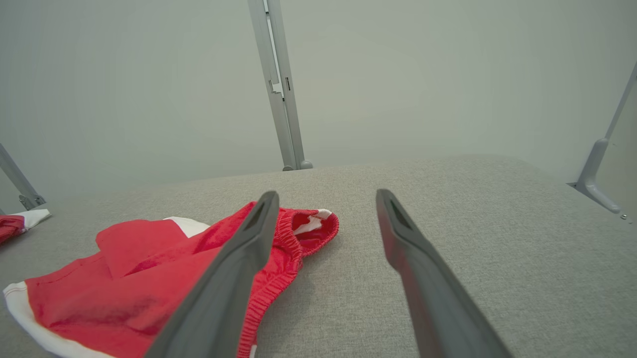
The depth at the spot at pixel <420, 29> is 614 millimetres.
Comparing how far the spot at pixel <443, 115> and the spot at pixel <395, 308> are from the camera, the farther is the spot at pixel <443, 115>.
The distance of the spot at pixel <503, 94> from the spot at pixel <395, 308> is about 744 millimetres.
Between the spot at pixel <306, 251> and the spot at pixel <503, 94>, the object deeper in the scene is the spot at pixel <503, 94>.
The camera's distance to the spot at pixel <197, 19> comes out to 607 millimetres.
